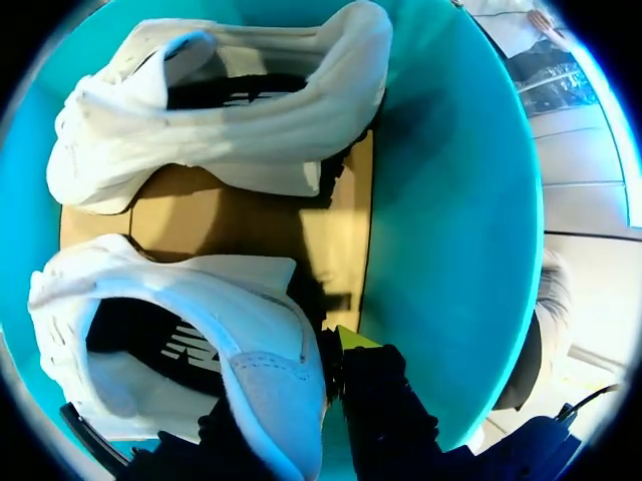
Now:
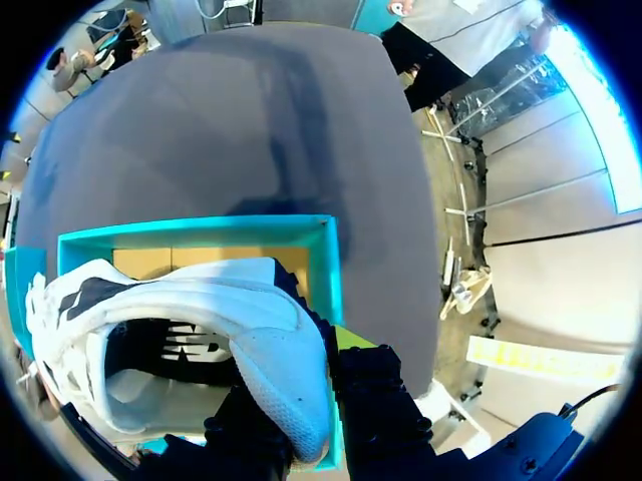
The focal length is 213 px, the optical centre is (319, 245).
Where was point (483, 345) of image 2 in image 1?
hidden
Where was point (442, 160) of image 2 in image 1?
hidden
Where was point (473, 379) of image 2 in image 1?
hidden
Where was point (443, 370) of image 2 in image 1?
hidden
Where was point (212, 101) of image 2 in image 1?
out of view
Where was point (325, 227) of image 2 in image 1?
[459, 13]
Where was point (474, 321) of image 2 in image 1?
hidden
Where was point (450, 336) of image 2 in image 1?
hidden
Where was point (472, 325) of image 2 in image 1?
hidden
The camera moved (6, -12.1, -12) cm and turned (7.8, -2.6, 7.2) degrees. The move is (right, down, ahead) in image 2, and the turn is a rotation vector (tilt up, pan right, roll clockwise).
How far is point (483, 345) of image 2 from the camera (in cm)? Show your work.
Match in image 1: hidden, so can't triangulate
Depth ≈ 112.5 cm
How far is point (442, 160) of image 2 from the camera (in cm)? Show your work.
Match in image 1: hidden, so can't triangulate
Depth ≈ 131.2 cm
